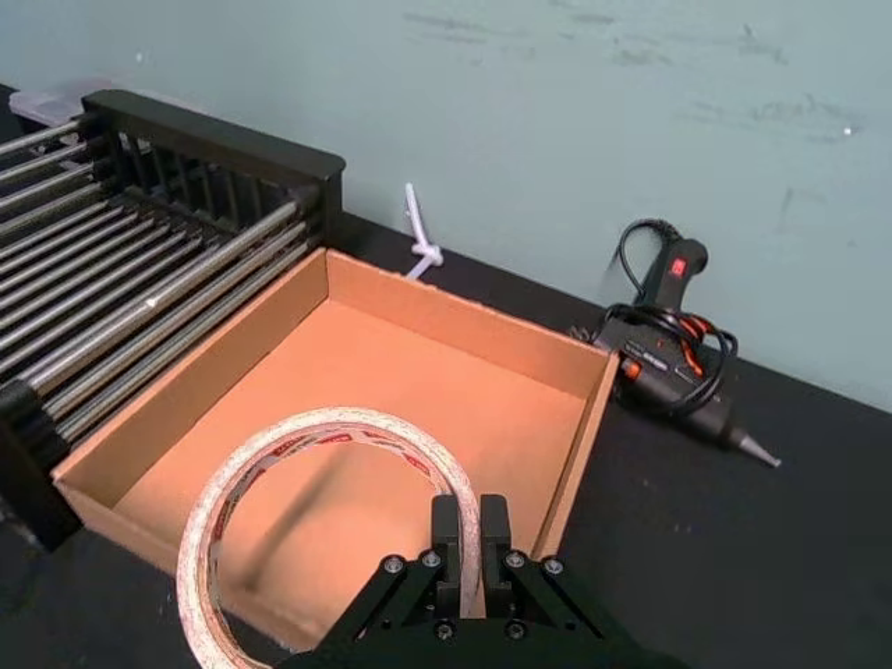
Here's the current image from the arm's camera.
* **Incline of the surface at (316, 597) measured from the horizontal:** 0°
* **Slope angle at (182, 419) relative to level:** 88°
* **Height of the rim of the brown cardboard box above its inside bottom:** 3.8 cm
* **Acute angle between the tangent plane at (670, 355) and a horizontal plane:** 26°
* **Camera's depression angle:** 42°
